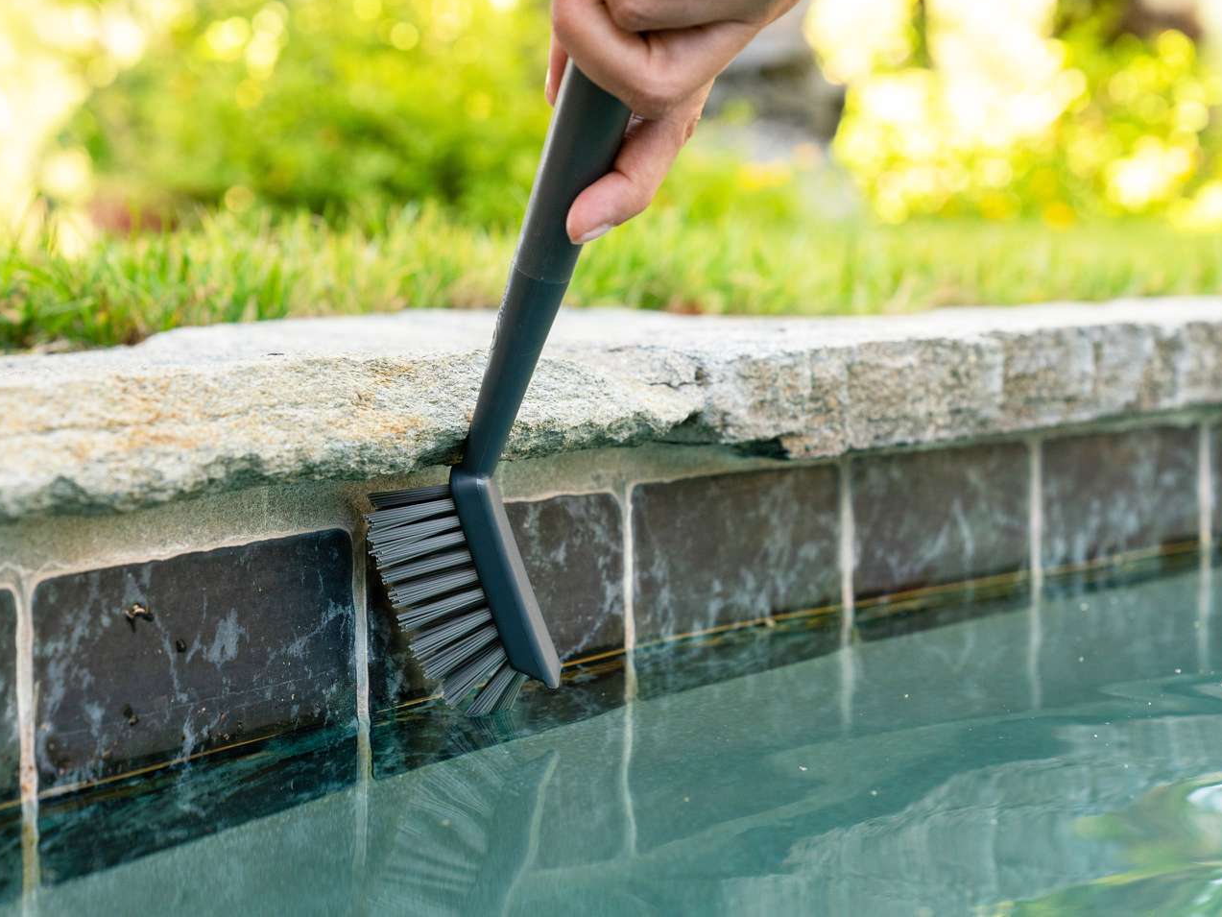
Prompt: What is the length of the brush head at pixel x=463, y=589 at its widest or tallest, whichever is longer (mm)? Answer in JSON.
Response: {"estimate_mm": 81}

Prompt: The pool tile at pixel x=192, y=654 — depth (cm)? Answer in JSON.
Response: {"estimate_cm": 63.5}

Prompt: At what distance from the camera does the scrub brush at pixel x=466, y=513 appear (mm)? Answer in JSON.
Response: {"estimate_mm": 655}

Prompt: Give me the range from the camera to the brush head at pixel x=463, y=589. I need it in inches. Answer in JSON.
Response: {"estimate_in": 26.2}

